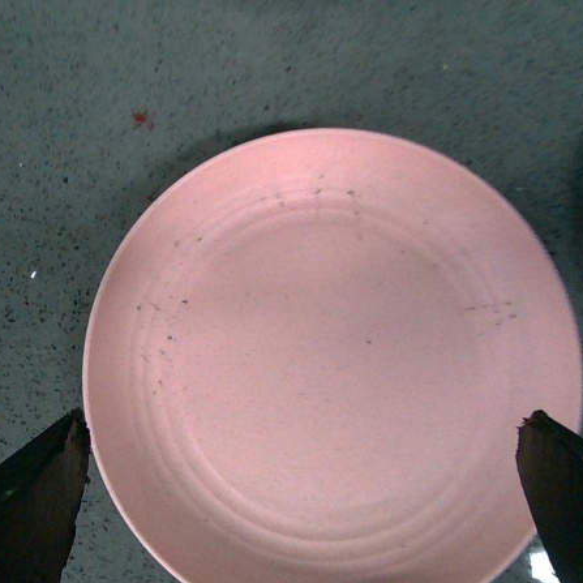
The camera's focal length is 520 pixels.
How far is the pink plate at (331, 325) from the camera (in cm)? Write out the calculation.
Actual span ≈ 22.5 cm
Opposite edges: (84, 377), (582, 377)
Apparent span = 582 − 84 = 498 px
Depth = focal length × actual span ÷ apparent span = 520 × 22.5 ÷ 498 = 23.5 cm
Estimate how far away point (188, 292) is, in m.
0.257
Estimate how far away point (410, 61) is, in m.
0.282
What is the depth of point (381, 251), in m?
0.265
